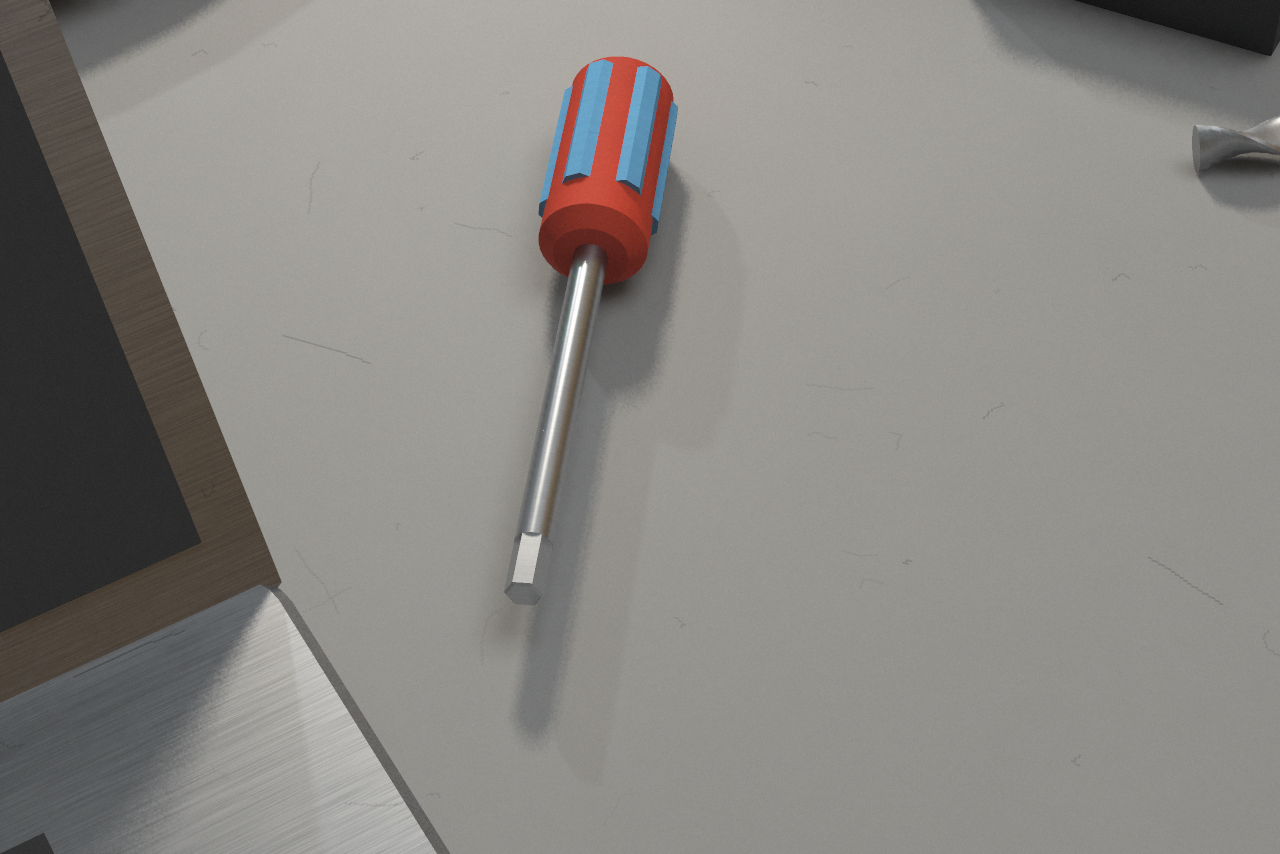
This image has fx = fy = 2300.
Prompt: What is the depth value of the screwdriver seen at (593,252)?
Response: 39.4 cm

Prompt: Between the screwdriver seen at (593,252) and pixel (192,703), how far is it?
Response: 10.9 cm

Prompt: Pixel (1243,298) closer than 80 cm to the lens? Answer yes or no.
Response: Yes

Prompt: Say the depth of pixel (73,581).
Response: 33.7 cm

